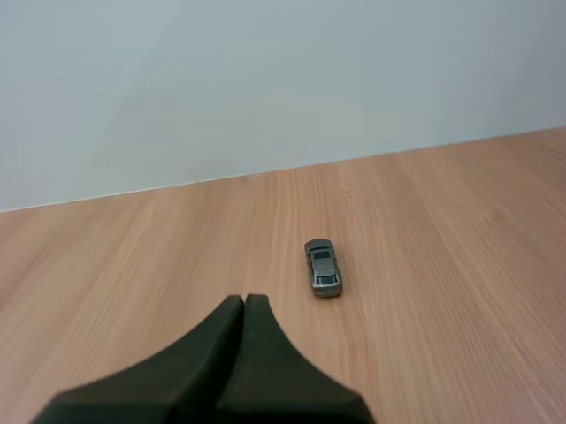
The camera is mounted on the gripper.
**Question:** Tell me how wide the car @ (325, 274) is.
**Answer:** Around 2.5 cm, I'd say.

